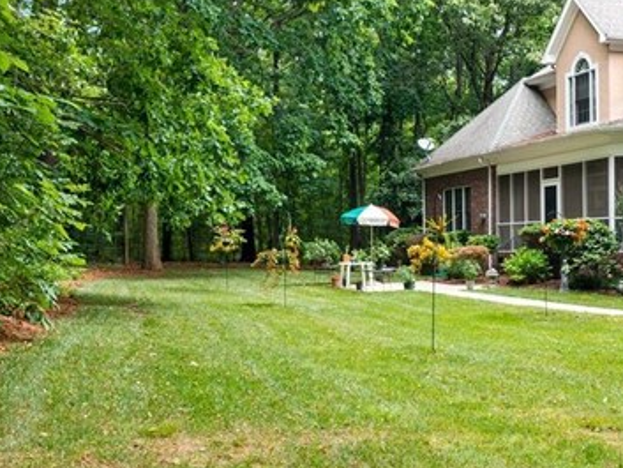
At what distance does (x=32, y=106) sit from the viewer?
4418 millimetres

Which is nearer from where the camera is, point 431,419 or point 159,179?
point 431,419

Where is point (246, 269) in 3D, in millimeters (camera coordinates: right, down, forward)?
(-2381, 1310, 28252)

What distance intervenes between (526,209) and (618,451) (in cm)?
1641

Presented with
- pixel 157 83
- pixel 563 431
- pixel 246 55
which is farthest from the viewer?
pixel 246 55

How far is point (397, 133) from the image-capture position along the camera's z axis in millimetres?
30010

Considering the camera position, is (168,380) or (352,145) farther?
(352,145)

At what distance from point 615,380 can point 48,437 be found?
15.4ft

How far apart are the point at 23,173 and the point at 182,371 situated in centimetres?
240

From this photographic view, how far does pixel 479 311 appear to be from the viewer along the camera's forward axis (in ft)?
40.0

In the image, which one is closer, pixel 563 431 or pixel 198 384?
pixel 563 431

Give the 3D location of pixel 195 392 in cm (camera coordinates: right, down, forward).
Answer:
(-91, 125, 601)

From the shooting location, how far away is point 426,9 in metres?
22.8

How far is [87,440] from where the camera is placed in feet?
15.4

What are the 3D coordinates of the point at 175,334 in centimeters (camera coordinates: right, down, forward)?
(-162, 121, 920)

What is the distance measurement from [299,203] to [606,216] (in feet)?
58.8

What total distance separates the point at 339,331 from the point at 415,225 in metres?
17.8

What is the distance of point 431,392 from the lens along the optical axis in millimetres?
6065

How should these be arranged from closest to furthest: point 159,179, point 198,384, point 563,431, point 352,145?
point 563,431 → point 198,384 → point 159,179 → point 352,145

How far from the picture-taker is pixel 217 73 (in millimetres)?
9379

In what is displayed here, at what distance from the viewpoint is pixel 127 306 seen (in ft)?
41.2

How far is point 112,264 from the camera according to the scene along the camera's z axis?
28981 mm

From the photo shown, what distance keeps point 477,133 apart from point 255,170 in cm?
746
